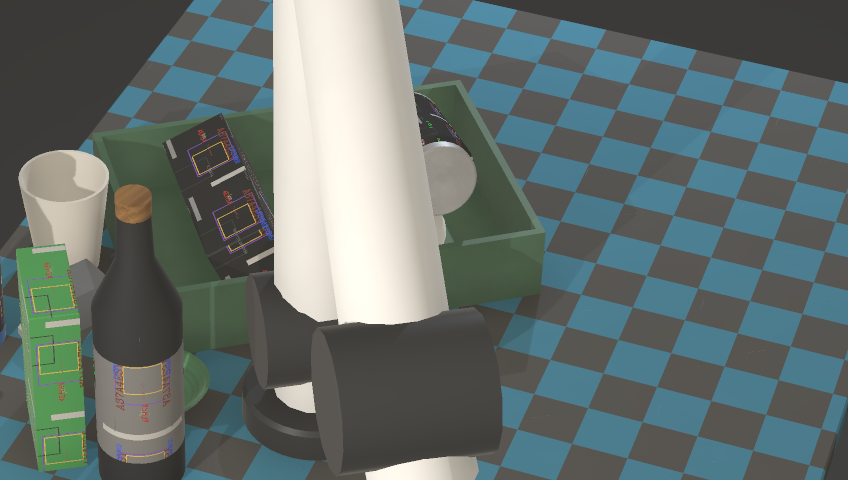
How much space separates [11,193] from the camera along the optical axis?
3.670 metres

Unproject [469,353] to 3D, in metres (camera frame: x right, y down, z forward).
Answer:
(0.031, 0.076, 1.745)

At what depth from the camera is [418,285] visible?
1.782 meters

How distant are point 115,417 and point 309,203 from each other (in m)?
0.249

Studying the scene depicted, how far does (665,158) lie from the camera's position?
268.1 centimetres

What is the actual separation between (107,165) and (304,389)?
362 mm

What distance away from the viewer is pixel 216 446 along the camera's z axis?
2.311 metres

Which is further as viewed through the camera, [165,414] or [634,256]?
[634,256]

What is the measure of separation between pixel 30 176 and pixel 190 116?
281 mm

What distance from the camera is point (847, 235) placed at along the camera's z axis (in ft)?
8.502

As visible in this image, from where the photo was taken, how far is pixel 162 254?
2516mm

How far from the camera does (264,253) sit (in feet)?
7.956

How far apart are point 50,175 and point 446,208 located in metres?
0.381

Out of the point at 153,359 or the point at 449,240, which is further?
the point at 449,240

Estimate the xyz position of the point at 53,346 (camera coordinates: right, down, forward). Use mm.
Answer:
(-313, 90, 2190)

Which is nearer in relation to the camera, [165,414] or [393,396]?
[393,396]

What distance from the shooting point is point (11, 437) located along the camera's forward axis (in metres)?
2.308
